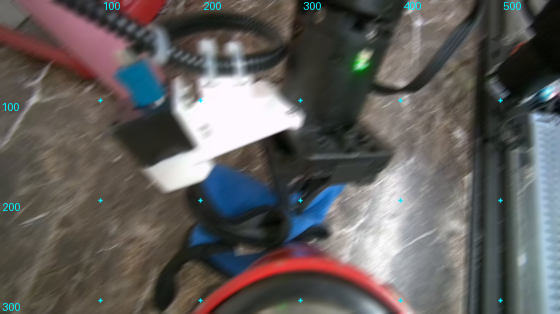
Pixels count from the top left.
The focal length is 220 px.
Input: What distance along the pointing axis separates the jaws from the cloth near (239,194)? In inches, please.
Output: 4.0 inches
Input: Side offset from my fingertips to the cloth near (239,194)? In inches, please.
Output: left 2.1 inches
